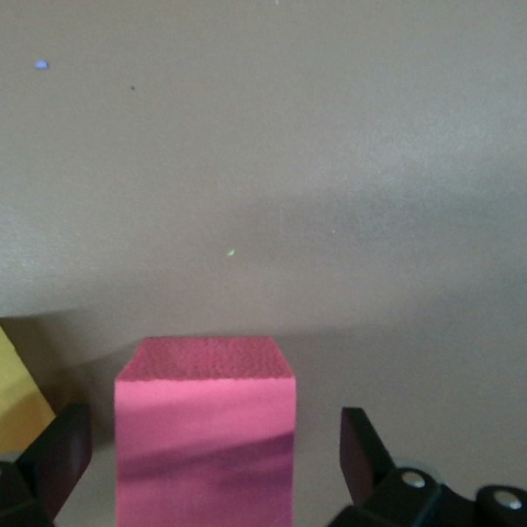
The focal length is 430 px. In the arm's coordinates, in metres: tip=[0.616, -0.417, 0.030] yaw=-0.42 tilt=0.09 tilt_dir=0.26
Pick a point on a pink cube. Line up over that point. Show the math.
Pink cube: at (204, 435)
Where the gripper would land: (216, 429)
Gap right in the picture ≈ -0.004 m
Gap up in the picture ≈ 0.009 m
Picture right, in the arm's axes = (cos(yaw), sin(yaw)) = (cos(-0.42), sin(-0.42)) = (0.913, -0.408)
Picture up, in the arm's axes = (-sin(yaw), cos(yaw)) = (0.408, 0.913)
Move = gap right × picture right + gap up × picture up = -0.004 × (0.913, -0.408) + 0.009 × (0.408, 0.913) = (0.000, 0.010) m
New position = tip + move = (0.616, -0.417) + (0.000, 0.010) = (0.616, -0.407) m
Distance to move = √(0.000² + 0.010²) = 0.010 m
Lined up to begin with (within 0.02 m)? 0.010 < 0.02, so yes
